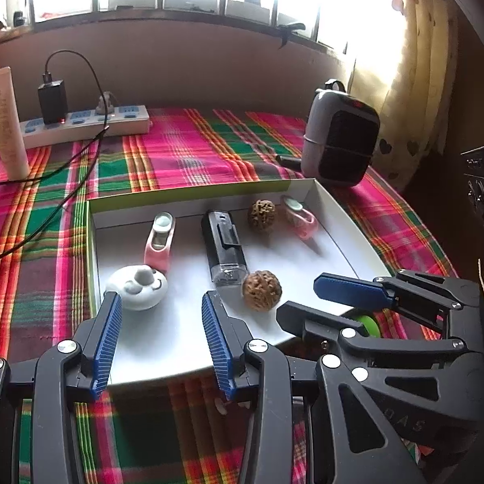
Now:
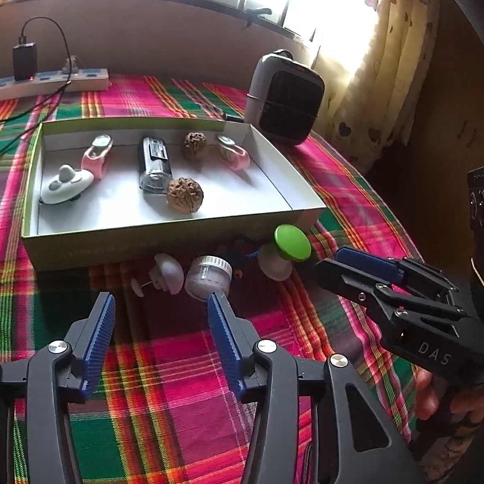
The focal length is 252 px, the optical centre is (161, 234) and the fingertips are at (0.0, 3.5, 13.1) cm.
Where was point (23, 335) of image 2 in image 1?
[106, 457]
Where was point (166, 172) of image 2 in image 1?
[241, 264]
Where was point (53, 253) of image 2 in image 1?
[135, 388]
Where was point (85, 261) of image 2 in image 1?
[165, 382]
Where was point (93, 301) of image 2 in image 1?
[176, 419]
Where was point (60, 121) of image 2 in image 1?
[109, 193]
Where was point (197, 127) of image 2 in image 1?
[262, 190]
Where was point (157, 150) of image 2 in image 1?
[227, 233]
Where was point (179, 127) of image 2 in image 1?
[244, 192]
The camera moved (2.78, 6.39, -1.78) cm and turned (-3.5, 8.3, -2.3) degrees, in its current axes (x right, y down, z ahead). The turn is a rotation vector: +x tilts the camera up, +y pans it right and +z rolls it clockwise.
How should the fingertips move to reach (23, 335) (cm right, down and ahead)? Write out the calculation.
Same point in image 1: (106, 457)
Lens distortion: too large to triangulate
Depth by eye ≈ 12.1 cm
Right of the camera ≈ -8.0 cm
Down from the camera ≈ 5.9 cm
From the fingertips = (right, down, depth) - fingertips = (-8.0, 5.9, 12.1) - (0.0, 3.5, 13.1) = (-8.0, 2.4, -1.0) cm
Would closing now pinch that exact spot? no
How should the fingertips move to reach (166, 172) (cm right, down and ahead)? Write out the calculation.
Same point in image 1: (241, 264)
Lens distortion: small
Without the rotation = (241, 264) rotated by (3.5, -8.3, 2.3) degrees = (201, 250)
Shift in y = 250 - 172 = 78 px
Pixels from centre = 250 - 234 = 16 px
Depth = (focal length × move down - pixels from centre × move ahead) / shift = (252 × 6.39 - 16 × (-1.78)) / 78 = (1610.28 - (-28.48)) / 78 = 1638.76 / 78 = 21.0 cm
Right of the camera = (x - centre x) × depth / focal length = (166 - 161) × 21.0 / 252 = 0.4 cm
Down from the camera = (y - centre y) × depth / focal length = (172 - 234) × 21.0 / 252 = -5.2 cm
From the fingertips = (right, down, depth) - fingertips = (0.4, -5.2, 21.0) - (0.0, 3.5, 13.1) = (0.4, -8.7, 7.9) cm
Would closing now pinch that exact spot? no
